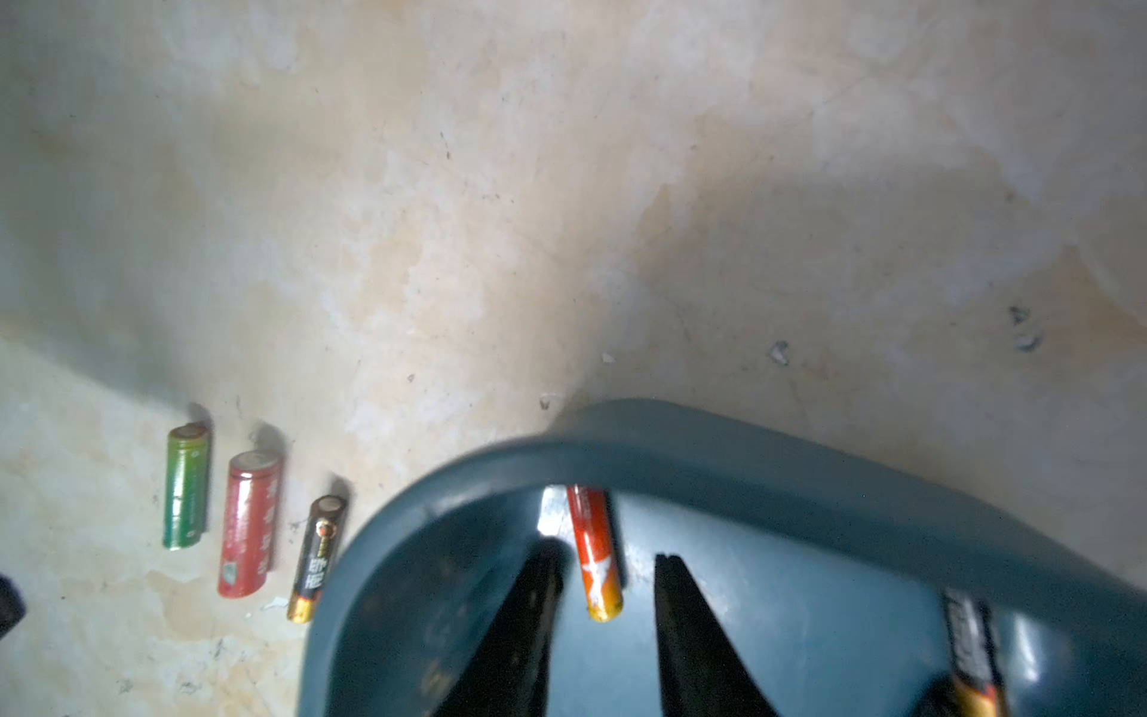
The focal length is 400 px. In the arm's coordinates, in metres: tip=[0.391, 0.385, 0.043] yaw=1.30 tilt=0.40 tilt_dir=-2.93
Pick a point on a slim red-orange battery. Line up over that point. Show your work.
Slim red-orange battery: at (595, 558)
Going straight down, the gripper lands at: (597, 545)
Offset right in the picture ≈ -0.001 m
Offset up in the picture ≈ -0.004 m
Picture right, in the arm's axes = (cos(yaw), sin(yaw)) = (cos(1.30), sin(1.30)) = (0.267, 0.964)
Picture up, in the arm's axes = (-sin(yaw), cos(yaw)) = (-0.964, 0.267)
Move = offset right × picture right + offset up × picture up = -0.001 × (0.267, 0.964) + (-0.004) × (-0.964, 0.267) = (0.004, -0.002) m
New position = tip + move = (0.391, 0.385) + (0.004, -0.002) = (0.395, 0.383) m
Distance to move = √(0.004² + (-0.002)²) = 0.004 m
Already lined up (within 0.02 m)? 0.004 < 0.02, so yes
